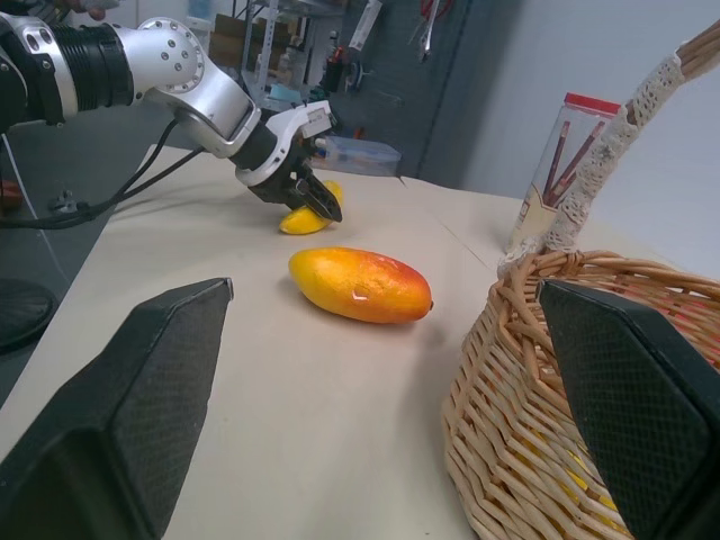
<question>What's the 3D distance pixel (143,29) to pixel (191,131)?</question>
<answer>Just about 0.078 m.</answer>
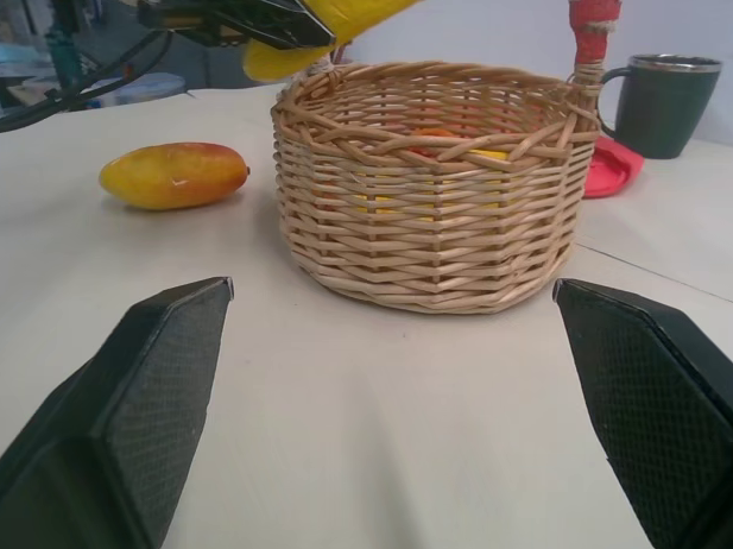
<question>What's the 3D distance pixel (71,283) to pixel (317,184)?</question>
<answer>Just about 0.165 m.</answer>
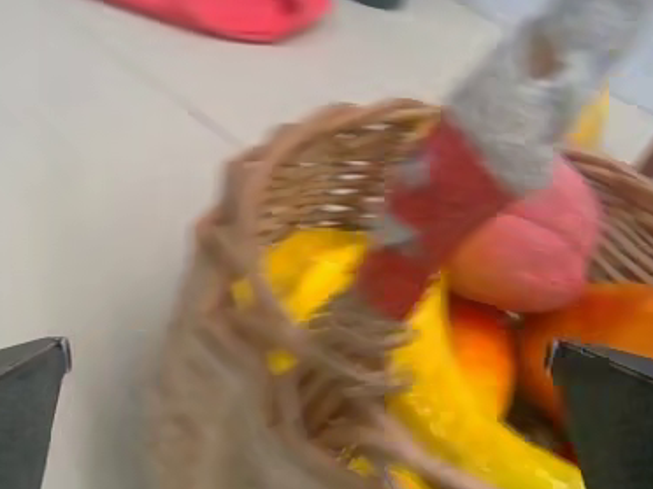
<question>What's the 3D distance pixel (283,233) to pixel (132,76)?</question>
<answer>Just about 0.225 m.</answer>
